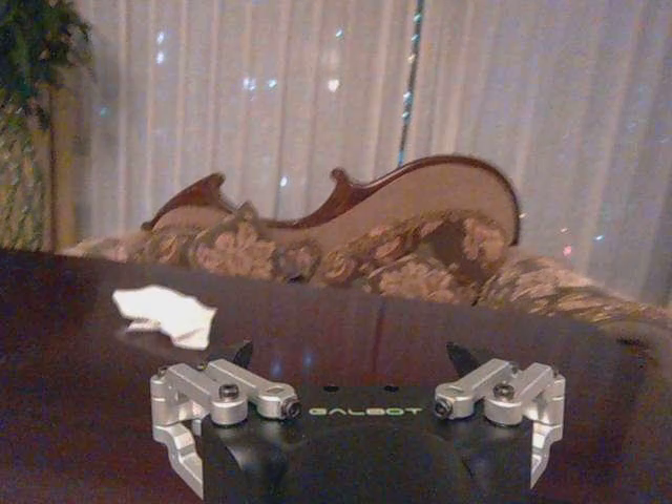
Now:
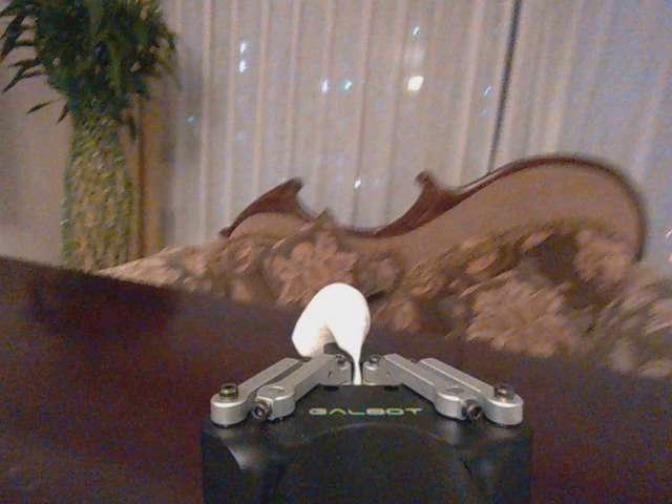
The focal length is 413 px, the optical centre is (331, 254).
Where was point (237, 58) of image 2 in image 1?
[156, 52]
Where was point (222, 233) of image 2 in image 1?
[143, 227]
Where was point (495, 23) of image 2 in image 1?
[400, 35]
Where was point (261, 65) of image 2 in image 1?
[182, 60]
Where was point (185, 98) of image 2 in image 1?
[100, 89]
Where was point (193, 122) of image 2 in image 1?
[110, 115]
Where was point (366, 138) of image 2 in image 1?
[286, 135]
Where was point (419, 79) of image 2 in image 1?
[335, 81]
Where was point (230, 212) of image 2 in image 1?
[151, 206]
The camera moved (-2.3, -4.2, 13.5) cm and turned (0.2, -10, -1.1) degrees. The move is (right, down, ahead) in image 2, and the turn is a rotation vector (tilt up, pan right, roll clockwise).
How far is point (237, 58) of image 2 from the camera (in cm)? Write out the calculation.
Match in image 1: (156, 52)
Lens distortion: small
Corrected for the turn = (156, 52) rotated by (-0.2, 10, 1.1) degrees = (240, 62)
Parallax in y = 62 - 58 = 4 px, too small to triangulate
Depth by eye ~ 240.5 cm
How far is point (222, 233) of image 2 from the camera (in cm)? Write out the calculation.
Match in image 1: (143, 227)
Lens distortion: small
Corrected for the turn = (143, 227) rotated by (-0.2, 10, 1.1) degrees = (225, 227)
Parallax in y = 227 - 233 = -6 px, too small to triangulate
Depth by eye ~ 195.1 cm
